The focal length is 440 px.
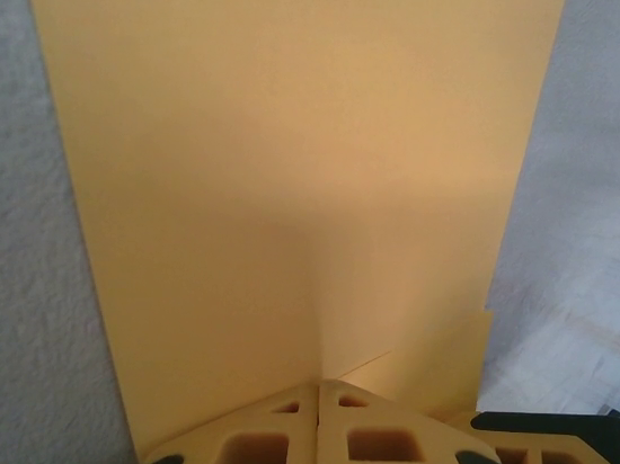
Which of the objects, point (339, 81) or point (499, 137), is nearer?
point (339, 81)

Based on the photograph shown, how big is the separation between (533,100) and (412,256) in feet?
0.171

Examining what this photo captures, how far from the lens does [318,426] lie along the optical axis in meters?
0.071

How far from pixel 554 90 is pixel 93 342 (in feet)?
0.396

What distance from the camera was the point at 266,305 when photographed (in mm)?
75

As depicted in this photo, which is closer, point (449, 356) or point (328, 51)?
point (328, 51)

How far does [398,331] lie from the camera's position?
0.107m

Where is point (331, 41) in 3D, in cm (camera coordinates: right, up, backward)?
(0.3, 2.8, -6.4)

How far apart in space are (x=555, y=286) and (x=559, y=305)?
0.020 metres

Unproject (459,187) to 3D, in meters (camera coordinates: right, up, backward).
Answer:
(0.034, 0.010, -0.101)

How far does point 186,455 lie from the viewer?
0.063 metres

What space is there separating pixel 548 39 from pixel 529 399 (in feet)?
0.580

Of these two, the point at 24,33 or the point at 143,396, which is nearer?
the point at 24,33

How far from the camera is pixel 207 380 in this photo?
0.072 m

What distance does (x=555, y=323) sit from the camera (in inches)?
7.67

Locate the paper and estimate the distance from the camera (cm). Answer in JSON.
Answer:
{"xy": [294, 176], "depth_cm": 6.8}

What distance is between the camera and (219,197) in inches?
2.41

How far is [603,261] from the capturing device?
8.35 inches
